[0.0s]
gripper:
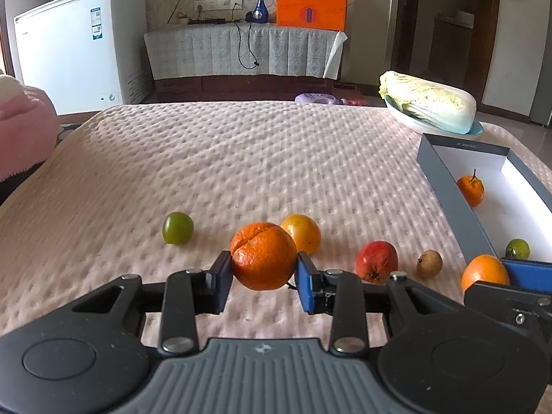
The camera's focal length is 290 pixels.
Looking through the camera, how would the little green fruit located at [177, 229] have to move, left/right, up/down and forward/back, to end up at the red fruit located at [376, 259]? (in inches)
6.3 inches to the right, 0.7 inches down and 1.5 inches back
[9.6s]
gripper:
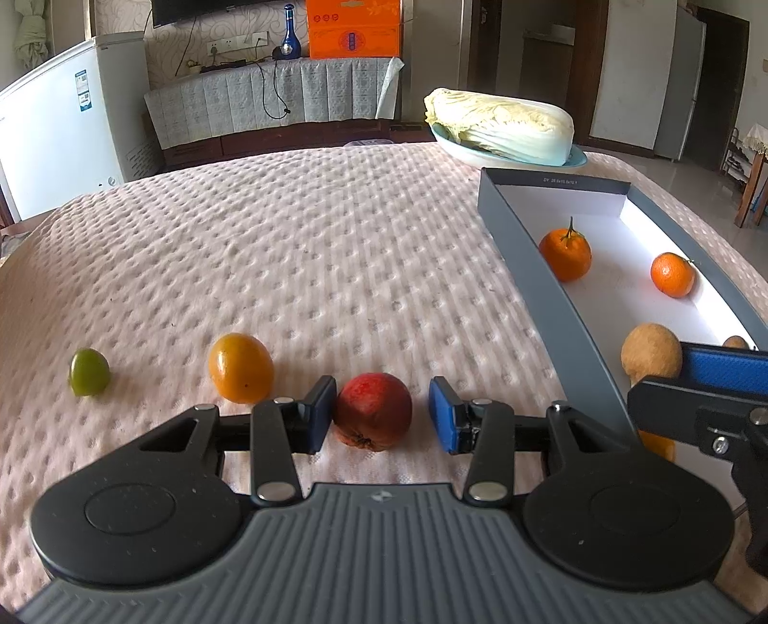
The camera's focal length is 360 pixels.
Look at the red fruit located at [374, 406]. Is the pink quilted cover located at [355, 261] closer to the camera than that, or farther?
farther
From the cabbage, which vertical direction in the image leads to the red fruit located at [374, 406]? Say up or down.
down
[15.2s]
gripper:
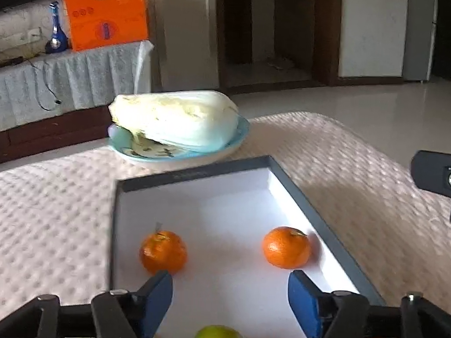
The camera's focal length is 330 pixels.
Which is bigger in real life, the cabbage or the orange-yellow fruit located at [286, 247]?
the cabbage
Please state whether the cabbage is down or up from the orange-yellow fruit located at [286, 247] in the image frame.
up
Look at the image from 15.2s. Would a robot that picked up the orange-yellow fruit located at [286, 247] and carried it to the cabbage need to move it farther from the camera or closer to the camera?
farther
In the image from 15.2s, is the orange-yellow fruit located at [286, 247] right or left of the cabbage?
right
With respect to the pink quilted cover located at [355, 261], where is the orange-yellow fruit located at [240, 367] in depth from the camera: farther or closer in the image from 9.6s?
closer
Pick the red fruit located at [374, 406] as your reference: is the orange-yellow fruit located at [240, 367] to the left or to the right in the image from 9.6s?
left
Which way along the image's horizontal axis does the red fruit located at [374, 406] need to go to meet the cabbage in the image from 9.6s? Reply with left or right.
right
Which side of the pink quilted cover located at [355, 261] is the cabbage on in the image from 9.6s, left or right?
right
